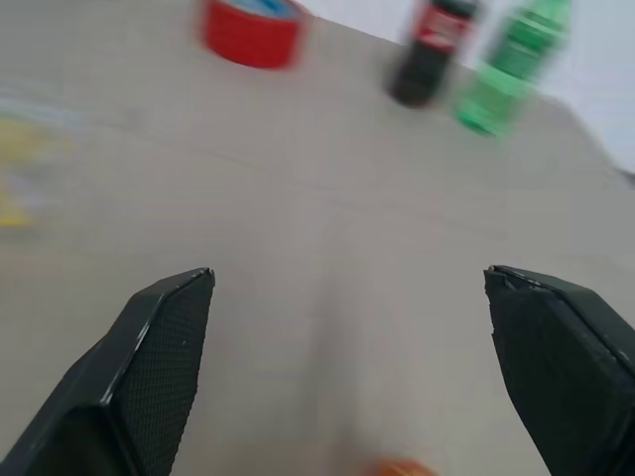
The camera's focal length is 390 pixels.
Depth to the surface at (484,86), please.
Approximately 404 mm.
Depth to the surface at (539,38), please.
Approximately 391 mm.
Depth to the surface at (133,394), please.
Approximately 60 mm.
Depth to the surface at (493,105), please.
Approximately 421 mm.
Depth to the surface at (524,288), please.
Approximately 81 mm.
